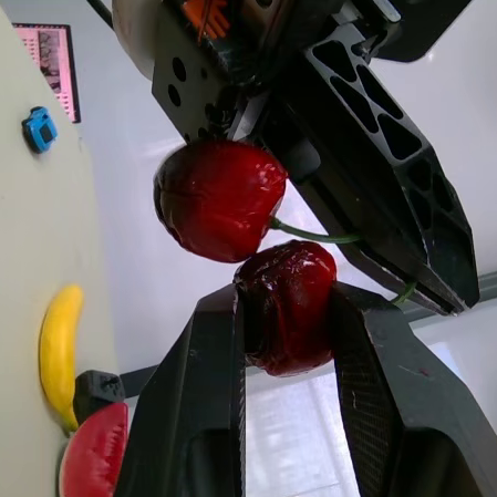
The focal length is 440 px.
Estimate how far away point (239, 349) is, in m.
0.08
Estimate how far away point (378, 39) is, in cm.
11.7
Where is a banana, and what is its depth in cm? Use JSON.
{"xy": [59, 348], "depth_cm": 43.6}
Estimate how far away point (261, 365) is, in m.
0.09
